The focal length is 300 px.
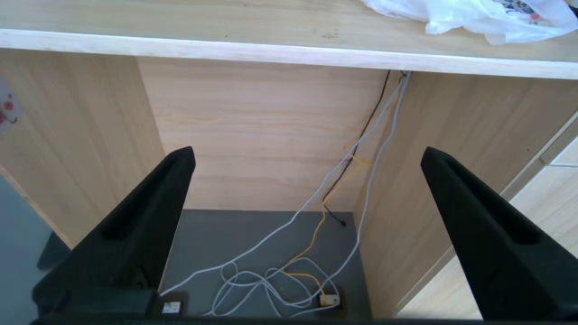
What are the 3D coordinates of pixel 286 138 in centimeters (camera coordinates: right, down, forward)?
(-0.8, -10.7, 102.4)

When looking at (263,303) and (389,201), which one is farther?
(263,303)

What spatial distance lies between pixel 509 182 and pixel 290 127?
0.62 meters

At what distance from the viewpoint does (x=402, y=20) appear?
0.36 m

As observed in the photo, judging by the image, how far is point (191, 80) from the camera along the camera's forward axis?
2.833 feet

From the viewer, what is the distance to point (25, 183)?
48.1cm

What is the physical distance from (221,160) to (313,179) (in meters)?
0.35

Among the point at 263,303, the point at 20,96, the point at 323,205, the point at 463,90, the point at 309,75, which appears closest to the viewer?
the point at 20,96

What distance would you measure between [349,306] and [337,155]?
21.09 inches

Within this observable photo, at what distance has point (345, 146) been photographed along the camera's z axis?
1.05m

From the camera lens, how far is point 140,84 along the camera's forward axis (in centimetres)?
84.3

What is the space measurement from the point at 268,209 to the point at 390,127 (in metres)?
0.62

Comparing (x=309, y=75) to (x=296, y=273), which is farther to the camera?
(x=296, y=273)

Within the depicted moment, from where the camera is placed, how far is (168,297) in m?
1.07

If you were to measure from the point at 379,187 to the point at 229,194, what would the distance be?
581 mm

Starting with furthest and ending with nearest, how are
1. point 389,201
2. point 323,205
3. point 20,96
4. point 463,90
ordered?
point 323,205 > point 389,201 > point 463,90 > point 20,96

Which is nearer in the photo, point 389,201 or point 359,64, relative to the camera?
point 359,64

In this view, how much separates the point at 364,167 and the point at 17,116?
0.95 meters

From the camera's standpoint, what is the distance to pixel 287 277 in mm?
1135

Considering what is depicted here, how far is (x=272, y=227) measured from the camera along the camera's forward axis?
4.135 ft

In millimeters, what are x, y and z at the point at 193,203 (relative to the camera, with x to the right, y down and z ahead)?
(-397, 137, 1274)

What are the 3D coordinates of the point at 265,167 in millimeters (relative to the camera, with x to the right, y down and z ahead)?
(-85, -11, 1124)

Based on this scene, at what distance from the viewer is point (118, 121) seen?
2.429 ft
